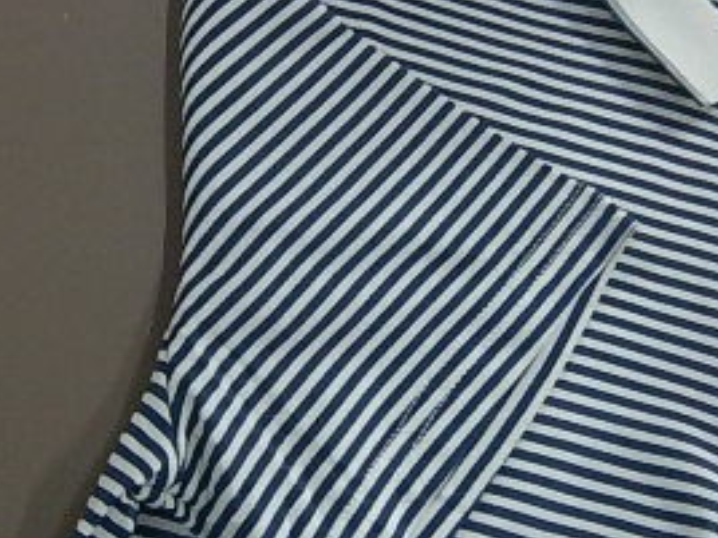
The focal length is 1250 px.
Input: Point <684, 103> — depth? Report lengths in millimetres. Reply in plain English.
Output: Point <684, 103> is at a depth of 441 mm.
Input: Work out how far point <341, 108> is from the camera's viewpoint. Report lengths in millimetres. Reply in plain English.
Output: Along the camera's viewing axis, point <341, 108> is 400 mm out.
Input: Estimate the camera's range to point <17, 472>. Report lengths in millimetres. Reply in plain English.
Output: Point <17, 472> has a depth from the camera of 330 mm.
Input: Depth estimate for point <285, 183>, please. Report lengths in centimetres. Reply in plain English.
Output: The depth of point <285, 183> is 38.1 cm.
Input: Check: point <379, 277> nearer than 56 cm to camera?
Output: yes
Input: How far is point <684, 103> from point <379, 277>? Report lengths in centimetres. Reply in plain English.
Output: The actual distance between point <684, 103> and point <379, 277> is close to 13.4 cm.
